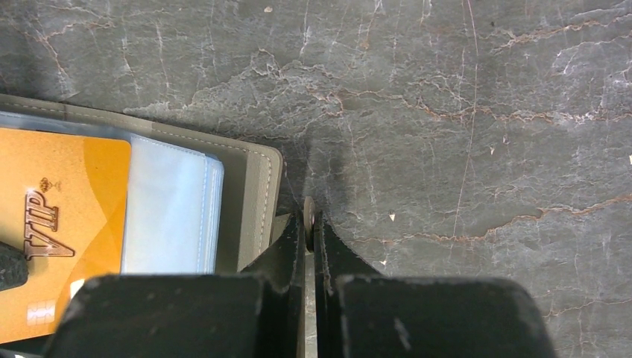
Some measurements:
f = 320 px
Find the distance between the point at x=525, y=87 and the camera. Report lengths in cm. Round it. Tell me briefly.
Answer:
The point at x=525, y=87 sits about 15 centimeters away.
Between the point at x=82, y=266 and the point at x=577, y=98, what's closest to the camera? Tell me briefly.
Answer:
The point at x=82, y=266 is the nearer one.
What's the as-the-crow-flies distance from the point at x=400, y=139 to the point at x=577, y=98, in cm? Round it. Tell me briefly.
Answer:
Roughly 9 centimeters.
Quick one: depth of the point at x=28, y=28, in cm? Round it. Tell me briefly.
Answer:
I'd say 13 centimeters.
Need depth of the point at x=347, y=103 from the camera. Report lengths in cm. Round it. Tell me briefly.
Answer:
Roughly 15 centimeters from the viewpoint.
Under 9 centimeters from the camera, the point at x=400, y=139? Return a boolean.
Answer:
False
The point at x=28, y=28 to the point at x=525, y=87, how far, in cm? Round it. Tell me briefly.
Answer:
About 22 centimeters, straight-line.
